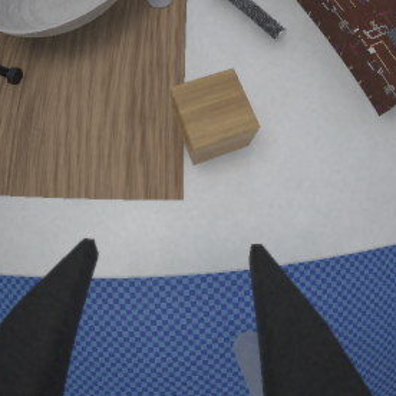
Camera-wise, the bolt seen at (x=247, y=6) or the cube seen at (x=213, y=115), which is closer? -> The nearer one is the cube.
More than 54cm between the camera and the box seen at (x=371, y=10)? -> no
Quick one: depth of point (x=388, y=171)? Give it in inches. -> About 10.1in from the camera.
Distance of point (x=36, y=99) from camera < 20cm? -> no
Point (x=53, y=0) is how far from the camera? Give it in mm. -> Estimated at 266mm.
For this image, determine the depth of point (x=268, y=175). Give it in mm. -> It's about 255mm away.
